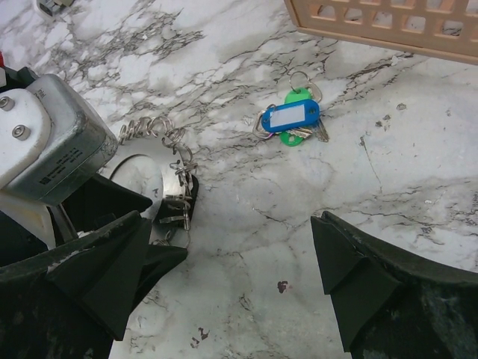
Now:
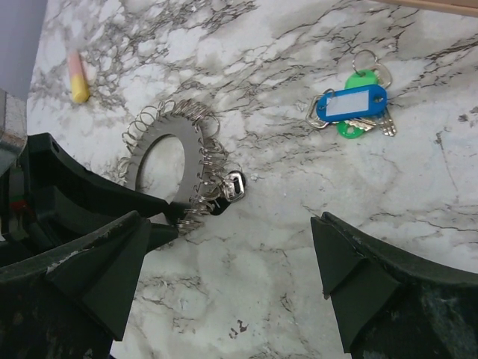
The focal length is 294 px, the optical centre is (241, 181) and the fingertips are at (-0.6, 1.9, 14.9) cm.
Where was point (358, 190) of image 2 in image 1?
[302, 190]
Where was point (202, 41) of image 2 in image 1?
[154, 66]
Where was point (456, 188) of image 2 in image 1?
[379, 180]
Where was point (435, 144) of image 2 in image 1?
[360, 146]
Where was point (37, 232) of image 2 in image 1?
out of view
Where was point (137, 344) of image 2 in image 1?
out of view
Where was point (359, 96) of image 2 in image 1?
[297, 109]
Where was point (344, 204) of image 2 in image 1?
[291, 203]
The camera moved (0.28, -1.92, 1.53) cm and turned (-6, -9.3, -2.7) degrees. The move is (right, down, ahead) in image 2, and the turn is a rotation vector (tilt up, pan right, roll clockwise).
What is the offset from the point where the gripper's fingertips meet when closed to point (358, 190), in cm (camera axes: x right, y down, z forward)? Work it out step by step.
In image 1: (302, 190)
Lens distortion: small
Without the rotation = (302, 190) rotated by (6, 9.3, 2.7) degrees = (354, 163)
Disparity in y = 163 - 190 = -27 px
Pixels from centre = 163 - 181 = -18 px
Depth = (focal length * move down - pixels from centre * move ahead) / disparity = (294 * (-1.92) - (-18) * 1.53) / (-27) = (-564.48 - (-27.54)) / (-27) = -536.94 / (-27) = 19.9 cm
Right of the camera = (x - centre x) * depth / focal length = (358 - 241) * 19.9 / 294 = 7.9 cm
Down from the camera = (y - centre y) * depth / focal length = (190 - 181) * 19.9 / 294 = 0.6 cm
From the fingertips = (right, down, depth) - fingertips = (7.9, 0.6, 19.9) - (-0.6, 1.9, 14.9) = (8.5, -1.3, 5.0) cm
Would the fingertips close on that exact spot? no
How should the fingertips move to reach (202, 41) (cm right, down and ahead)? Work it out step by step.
In image 1: (154, 66)
Lens distortion: small
Without the rotation = (154, 66) rotated by (6, 9.3, 2.7) degrees = (207, 30)
Disparity in y = 30 - 41 = -11 px
Pixels from centre = 30 - 181 = -151 px
Depth = (focal length * move down - pixels from centre * move ahead) / disparity = (294 * (-1.92) - (-151) * 1.53) / (-11) = (-564.48 - (-231.03)) / (-11) = -333.45 / (-11) = 30.3 cm
Right of the camera ≈ -4.0 cm
Down from the camera ≈ -14.6 cm
From the fingertips = (right, down, depth) - fingertips = (-4.0, -14.6, 30.3) - (-0.6, 1.9, 14.9) = (-3.4, -16.5, 15.4) cm
Would the fingertips close on that exact spot? no
